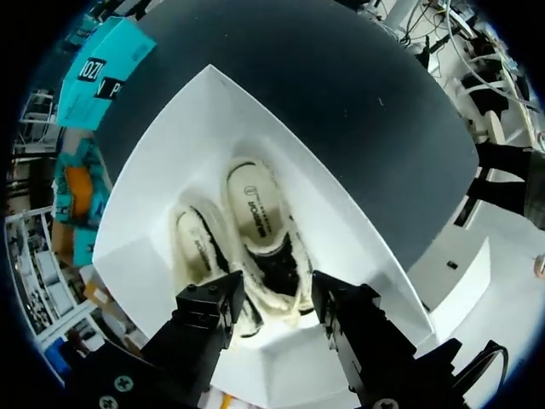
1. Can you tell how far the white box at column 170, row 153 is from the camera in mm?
168
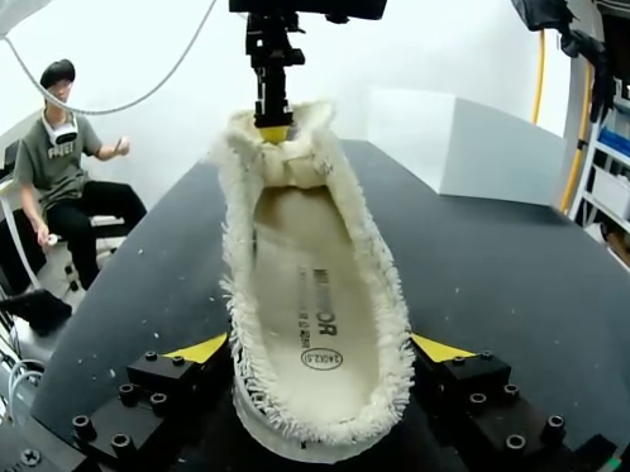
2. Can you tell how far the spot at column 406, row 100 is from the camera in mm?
416
